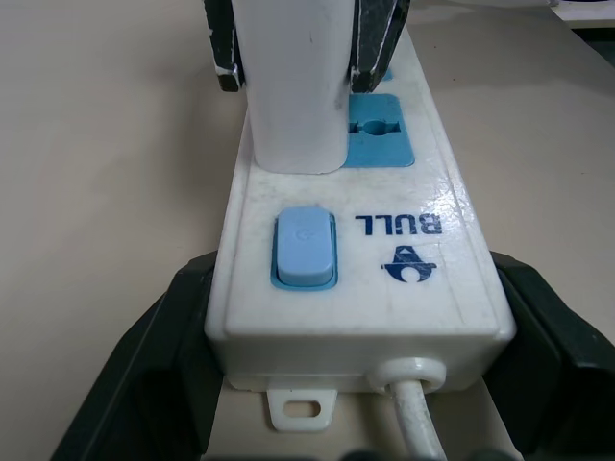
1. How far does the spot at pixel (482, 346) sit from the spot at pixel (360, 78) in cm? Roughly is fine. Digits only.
6
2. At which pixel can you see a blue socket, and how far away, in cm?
(383, 143), 10 cm
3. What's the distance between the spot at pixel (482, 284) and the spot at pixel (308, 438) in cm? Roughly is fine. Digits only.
5
